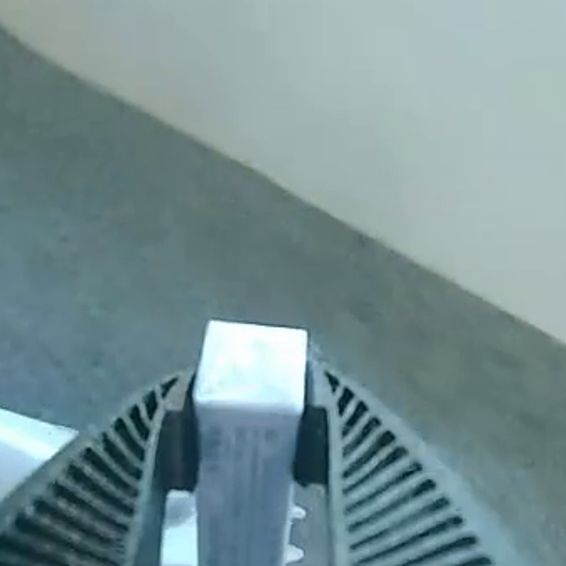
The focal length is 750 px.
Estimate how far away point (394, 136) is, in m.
0.465
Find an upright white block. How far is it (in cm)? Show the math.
Pixel: (247, 428)
Edges: (200, 463), (293, 475)
Span in the image = √((293 − 200)² + (475 − 463)²) = 94 px
Actual span ≈ 1.6 cm
Distance from the camera = focal length × actual span / span in the image = 750 × 1.6 / 94 = 12.8 cm
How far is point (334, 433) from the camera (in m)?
0.112
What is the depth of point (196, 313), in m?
0.420
